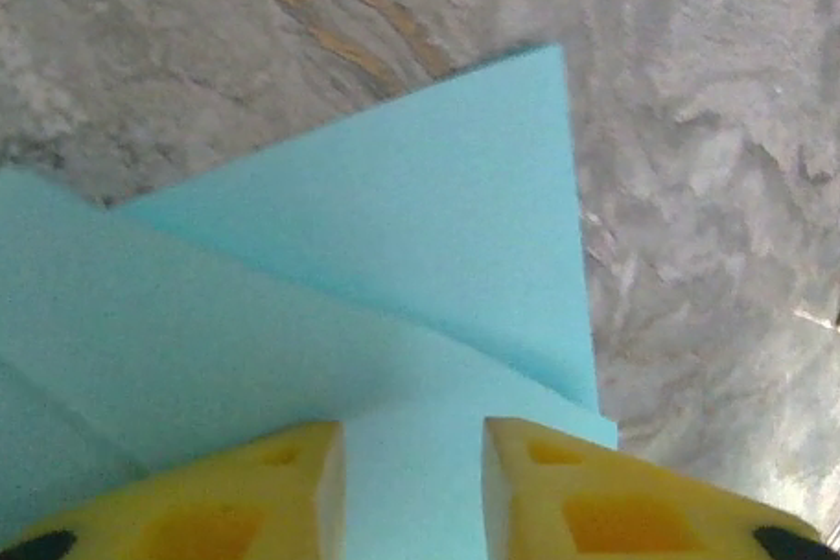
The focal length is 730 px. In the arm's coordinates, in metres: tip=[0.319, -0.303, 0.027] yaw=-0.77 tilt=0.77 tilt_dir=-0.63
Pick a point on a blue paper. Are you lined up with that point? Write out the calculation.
Blue paper: at (424, 209)
Where the gripper would land if lowered vertically: (369, 430)
Gap right in the picture ≈ 0.011 m
Gap up in the picture ≈ 0.029 m
Picture right, in the arm's axes = (cos(yaw), sin(yaw)) = (cos(-0.77), sin(-0.77)) = (0.718, -0.696)
Picture up, in the arm's axes = (-sin(yaw), cos(yaw)) = (0.696, 0.718)
Move = gap right · picture right + gap up · picture up = 0.011 · (0.718, -0.696) + 0.029 · (0.696, 0.718) = (0.028, 0.013) m
Target = tip + move = (0.319, -0.303) + (0.028, 0.013) = (0.347, -0.290) m
Length of the move = √(0.028² + 0.013²) = 0.031 m
Lined up (within 0.02 m)? 0.031 ≥ 0.02, so no
